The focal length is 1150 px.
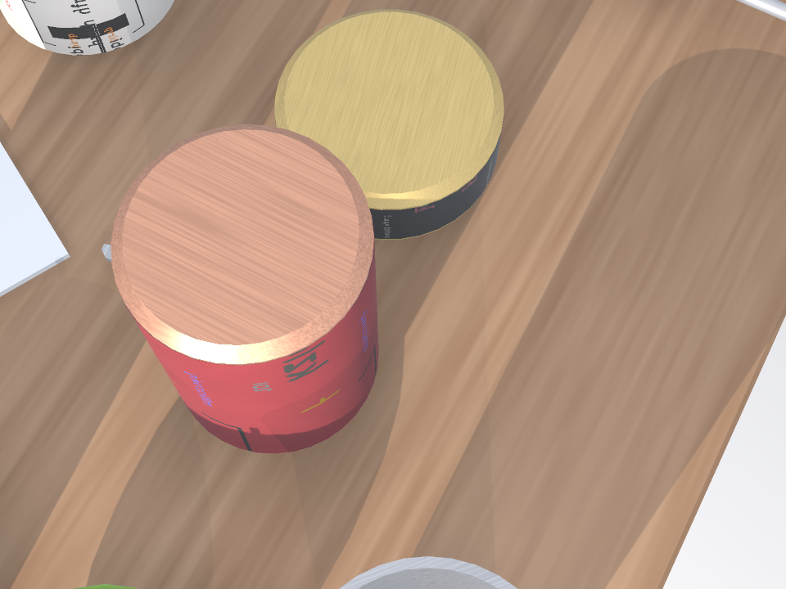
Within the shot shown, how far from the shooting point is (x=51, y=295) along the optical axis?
0.433m

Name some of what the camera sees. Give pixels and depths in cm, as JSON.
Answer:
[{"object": "can", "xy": [399, 114], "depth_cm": 42.1}]

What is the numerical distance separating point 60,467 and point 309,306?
0.147m

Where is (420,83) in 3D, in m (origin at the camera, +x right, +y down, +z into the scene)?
(0.010, -0.078, 0.426)

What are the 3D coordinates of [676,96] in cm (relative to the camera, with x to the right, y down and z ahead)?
(11.4, -8.0, 46.4)

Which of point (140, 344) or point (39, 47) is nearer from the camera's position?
point (140, 344)

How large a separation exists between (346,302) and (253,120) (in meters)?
0.166

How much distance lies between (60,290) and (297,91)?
0.116 metres

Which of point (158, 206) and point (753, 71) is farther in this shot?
point (753, 71)

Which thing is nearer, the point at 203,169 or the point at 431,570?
the point at 431,570

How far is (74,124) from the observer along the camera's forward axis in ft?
1.508

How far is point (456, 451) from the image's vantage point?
411 mm

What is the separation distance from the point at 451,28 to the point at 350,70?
1.67 inches

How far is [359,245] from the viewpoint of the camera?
0.320 metres

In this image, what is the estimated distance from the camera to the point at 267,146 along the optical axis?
13.05 inches

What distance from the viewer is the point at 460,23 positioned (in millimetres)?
477

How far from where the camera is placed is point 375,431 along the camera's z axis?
0.414m

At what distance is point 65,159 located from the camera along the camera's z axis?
1.489 ft
